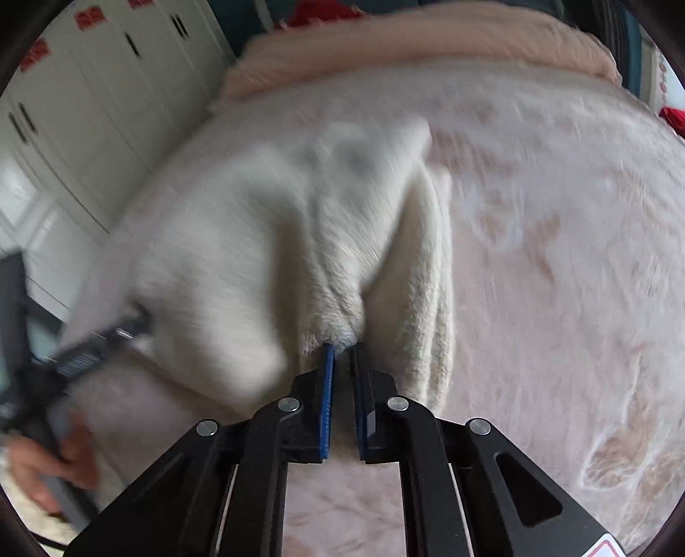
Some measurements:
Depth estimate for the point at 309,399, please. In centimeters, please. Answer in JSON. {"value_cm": 8.4}
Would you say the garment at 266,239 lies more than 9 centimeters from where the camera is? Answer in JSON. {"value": true}
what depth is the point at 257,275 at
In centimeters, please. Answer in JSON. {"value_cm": 14.8}
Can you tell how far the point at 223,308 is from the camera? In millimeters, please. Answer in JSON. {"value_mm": 136}
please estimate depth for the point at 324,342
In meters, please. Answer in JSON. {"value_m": 0.120}
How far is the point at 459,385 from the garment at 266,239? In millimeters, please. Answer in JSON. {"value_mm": 145}
